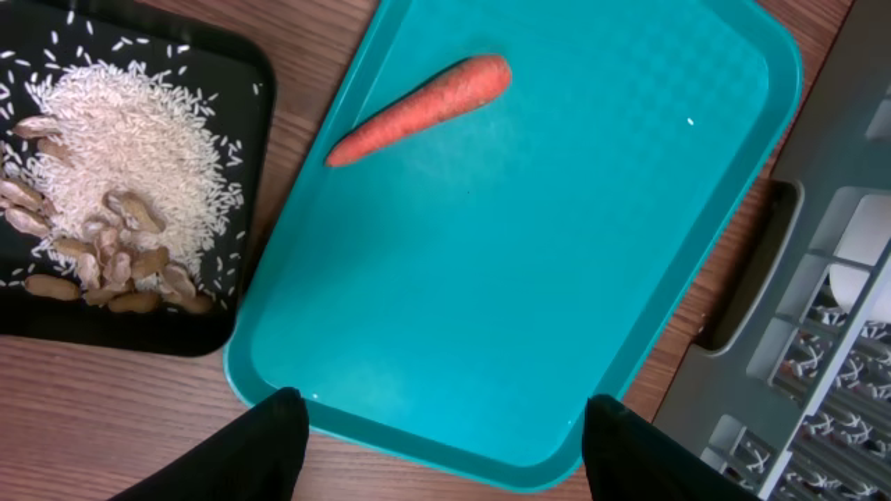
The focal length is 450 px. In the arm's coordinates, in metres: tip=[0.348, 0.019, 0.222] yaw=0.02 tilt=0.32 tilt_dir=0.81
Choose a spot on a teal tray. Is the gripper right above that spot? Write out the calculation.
Teal tray: at (481, 263)
Going straight down, the gripper lands at: (371, 225)
Offset right in the image ≈ 0.078 m
Offset up in the image ≈ -0.032 m
Image right, in the arm's axes = (cos(yaw), sin(yaw)) = (cos(0.02), sin(0.02)) = (1.000, 0.020)
Image up, in the arm's axes = (-sin(yaw), cos(yaw)) = (-0.020, 1.000)
Move = offset right * image right + offset up * image up = 0.078 * (1.000, 0.020) + (-0.032) * (-0.020, 1.000) = (0.079, -0.030) m
New position = tip + move = (0.348, 0.019) + (0.079, -0.030) = (0.427, -0.011) m
Distance to move = sqrt(0.079^2 + (-0.030)^2) = 0.085 m
Lined up (within 0.02 m)? 0.085 >= 0.02, so no
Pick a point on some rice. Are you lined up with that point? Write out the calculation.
Rice: at (137, 141)
Going straight down, the gripper lands at: (371, 225)
Offset right in the image ≈ -0.133 m
Offset up in the image ≈ 0.056 m
Image right, in the arm's axes = (cos(yaw), sin(yaw)) = (cos(0.02), sin(0.02)) = (1.000, 0.020)
Image up, in the arm's axes = (-sin(yaw), cos(yaw)) = (-0.020, 1.000)
Move = offset right * image right + offset up * image up = -0.133 * (1.000, 0.020) + 0.056 * (-0.020, 1.000) = (-0.134, 0.053) m
New position = tip + move = (0.348, 0.019) + (-0.134, 0.053) = (0.214, 0.072) m
Distance to move = sqrt((-0.134)^2 + 0.053^2) = 0.144 m
Lined up (within 0.02 m)? 0.144 >= 0.02, so no
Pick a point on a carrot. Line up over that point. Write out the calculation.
Carrot: at (475, 81)
Going straight down, the gripper lands at: (371, 225)
Offset right in the image ≈ 0.063 m
Offset up in the image ≈ 0.092 m
Image right, in the arm's axes = (cos(yaw), sin(yaw)) = (cos(0.02), sin(0.02)) = (1.000, 0.020)
Image up, in the arm's axes = (-sin(yaw), cos(yaw)) = (-0.020, 1.000)
Move = offset right * image right + offset up * image up = 0.063 * (1.000, 0.020) + 0.092 * (-0.020, 1.000) = (0.061, 0.093) m
New position = tip + move = (0.348, 0.019) + (0.061, 0.093) = (0.409, 0.112) m
Distance to move = sqrt(0.061^2 + 0.093^2) = 0.111 m
Lined up before moving (within 0.02 m)? 0.111 >= 0.02, so no
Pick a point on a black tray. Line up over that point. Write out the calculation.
Black tray: at (227, 61)
Going straight down, the gripper lands at: (371, 225)
Offset right in the image ≈ -0.082 m
Offset up in the image ≈ 0.102 m
Image right, in the arm's axes = (cos(yaw), sin(yaw)) = (cos(0.02), sin(0.02)) = (1.000, 0.020)
Image up, in the arm's axes = (-sin(yaw), cos(yaw)) = (-0.020, 1.000)
Move = offset right * image right + offset up * image up = -0.082 * (1.000, 0.020) + 0.102 * (-0.020, 1.000) = (-0.084, 0.100) m
New position = tip + move = (0.348, 0.019) + (-0.084, 0.100) = (0.264, 0.119) m
Distance to move = sqrt((-0.084)^2 + 0.100^2) = 0.131 m
Lined up before moving (within 0.02 m)? 0.131 >= 0.02, so no
